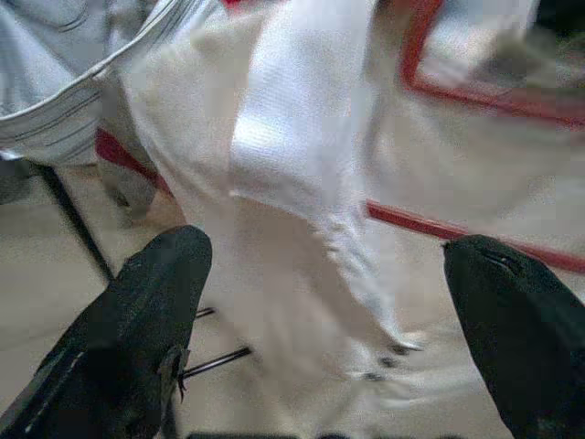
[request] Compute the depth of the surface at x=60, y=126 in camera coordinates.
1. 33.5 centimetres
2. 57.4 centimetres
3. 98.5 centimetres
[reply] 1
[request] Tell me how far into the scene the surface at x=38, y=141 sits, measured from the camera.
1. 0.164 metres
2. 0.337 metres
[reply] 2
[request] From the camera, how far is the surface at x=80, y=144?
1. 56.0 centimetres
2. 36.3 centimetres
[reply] 2
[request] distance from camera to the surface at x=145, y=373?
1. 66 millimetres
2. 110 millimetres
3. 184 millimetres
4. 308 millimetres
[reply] 1
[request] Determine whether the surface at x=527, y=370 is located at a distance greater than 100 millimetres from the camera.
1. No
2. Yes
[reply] 1
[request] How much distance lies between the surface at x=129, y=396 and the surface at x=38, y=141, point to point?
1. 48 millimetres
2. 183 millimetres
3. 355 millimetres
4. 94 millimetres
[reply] 3
